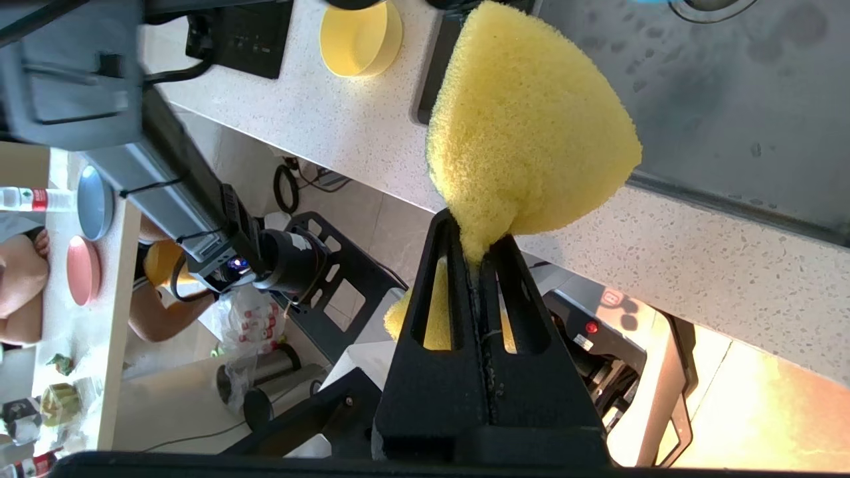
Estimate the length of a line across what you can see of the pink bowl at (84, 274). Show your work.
Real size ≈ 20.1 cm
Endpoints: (80, 236), (87, 303)
Size in pixels = √((87 − 80)² + (303 − 236)²) = 67 px
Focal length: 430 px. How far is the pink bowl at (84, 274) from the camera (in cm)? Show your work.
Depth = focal length × real size / size in pixels = 430 × 20.1 / 67 = 129.0 cm
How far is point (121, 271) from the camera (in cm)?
119.3
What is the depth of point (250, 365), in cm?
194.5
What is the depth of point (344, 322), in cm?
63.5
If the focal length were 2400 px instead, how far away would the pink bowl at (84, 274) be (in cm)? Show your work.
Depth = focal length × real size / size in pixels = 2400 × 20.1 / 67 = 720.0 cm
